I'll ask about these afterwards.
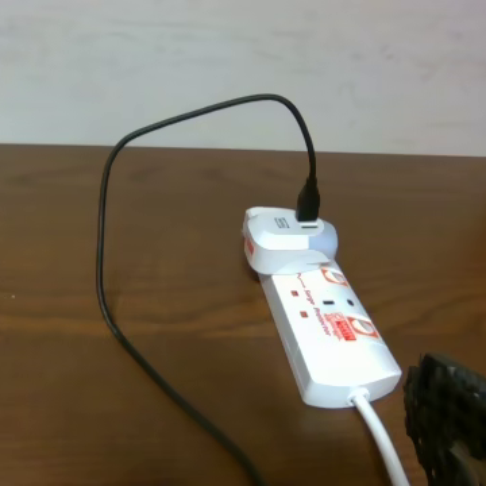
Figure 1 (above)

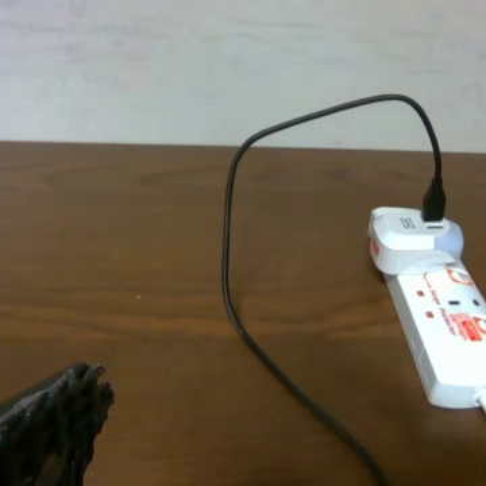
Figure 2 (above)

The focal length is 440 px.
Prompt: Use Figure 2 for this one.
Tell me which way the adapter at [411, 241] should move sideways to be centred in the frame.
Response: Left

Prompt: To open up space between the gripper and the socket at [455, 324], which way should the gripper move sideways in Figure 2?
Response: Left

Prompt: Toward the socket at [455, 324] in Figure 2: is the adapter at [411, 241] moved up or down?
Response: Down

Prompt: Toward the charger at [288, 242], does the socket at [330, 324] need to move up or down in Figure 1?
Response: Up

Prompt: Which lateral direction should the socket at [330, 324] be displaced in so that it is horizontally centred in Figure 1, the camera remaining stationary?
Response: Left

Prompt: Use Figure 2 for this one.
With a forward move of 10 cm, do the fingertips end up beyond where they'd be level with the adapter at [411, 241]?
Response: Nope

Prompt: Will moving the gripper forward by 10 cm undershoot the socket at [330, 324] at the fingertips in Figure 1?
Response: Yep

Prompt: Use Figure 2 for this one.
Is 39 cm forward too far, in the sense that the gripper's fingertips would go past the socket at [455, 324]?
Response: Yep

